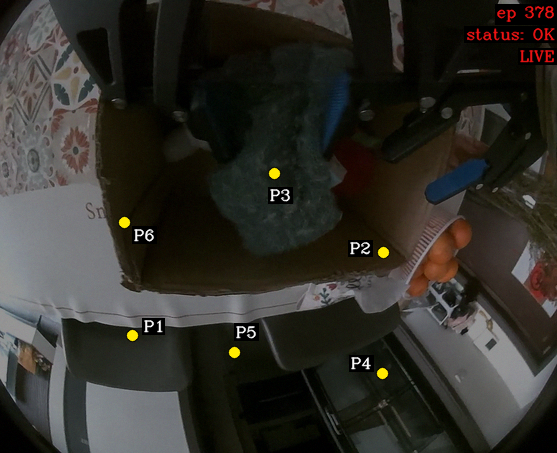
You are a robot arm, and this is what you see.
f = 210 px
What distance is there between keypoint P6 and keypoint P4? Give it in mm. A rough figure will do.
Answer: 1621
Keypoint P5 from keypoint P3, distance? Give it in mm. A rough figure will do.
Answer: 2090
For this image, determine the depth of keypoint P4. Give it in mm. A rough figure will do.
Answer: 1004
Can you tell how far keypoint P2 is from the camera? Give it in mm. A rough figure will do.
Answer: 189
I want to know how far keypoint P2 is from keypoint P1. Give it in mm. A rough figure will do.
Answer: 496
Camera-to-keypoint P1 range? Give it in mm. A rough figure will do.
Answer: 332
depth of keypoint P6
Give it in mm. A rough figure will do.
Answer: 96
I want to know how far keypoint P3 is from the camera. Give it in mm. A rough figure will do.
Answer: 110
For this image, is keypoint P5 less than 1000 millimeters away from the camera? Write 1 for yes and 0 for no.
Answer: 0
